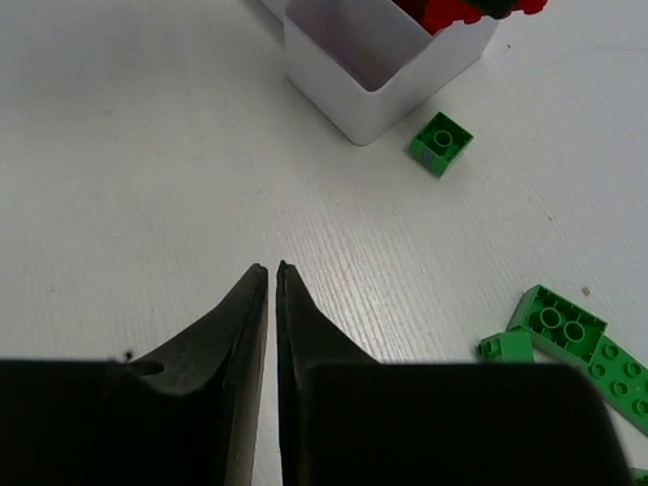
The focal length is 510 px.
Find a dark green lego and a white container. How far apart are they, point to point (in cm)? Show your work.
Dark green lego: pixel (442, 140), depth ≈ 37.5 cm
White container: pixel (364, 62), depth ≈ 39.0 cm
Difference in the image plane ≈ 8.3 cm
Depth difference = 39.0 - 37.5 = 1.5 cm
Total distance = sqrt(difference in the image plane^2 + depth difference^2) = sqrt(8.3^2 + 1.5^2) = 8.4 cm
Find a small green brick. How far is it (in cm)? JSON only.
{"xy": [633, 390], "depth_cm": 31.4}
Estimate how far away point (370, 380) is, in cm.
3.4
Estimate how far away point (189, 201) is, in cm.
37.3
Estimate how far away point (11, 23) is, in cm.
43.3
